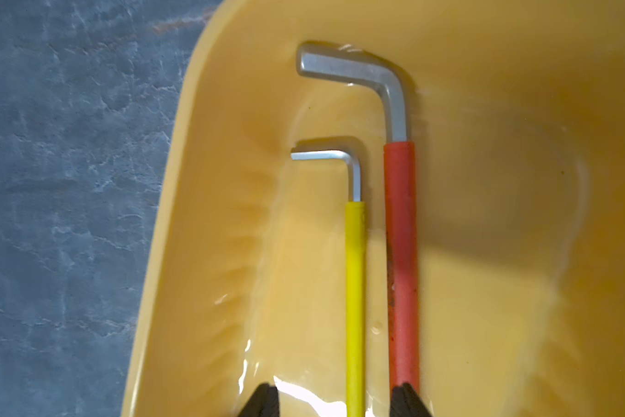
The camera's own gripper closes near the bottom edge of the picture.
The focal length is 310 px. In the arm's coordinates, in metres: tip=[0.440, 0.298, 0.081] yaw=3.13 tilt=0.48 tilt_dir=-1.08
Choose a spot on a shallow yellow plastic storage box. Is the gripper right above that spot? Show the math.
Shallow yellow plastic storage box: pixel (591, 81)
Going straight down, the gripper lands at: (358, 338)
Offset right in the image ≈ 0.080 m
Offset up in the image ≈ 0.097 m
Image right, in the arm's axes = (cos(yaw), sin(yaw)) = (cos(3.13), sin(3.13)) = (-1.000, 0.012)
Image up, in the arm's axes = (-sin(yaw), cos(yaw)) = (-0.012, -1.000)
Move = offset right * image right + offset up * image up = 0.080 * (-1.000, 0.012) + 0.097 * (-0.012, -1.000) = (-0.081, -0.096) m
Target = tip + move = (0.440, 0.298) + (-0.081, -0.096) = (0.359, 0.202) m
Length of the move = sqrt((-0.081)^2 + (-0.096)^2) = 0.126 m
Lined up (within 0.02 m)? 0.126 >= 0.02, so no
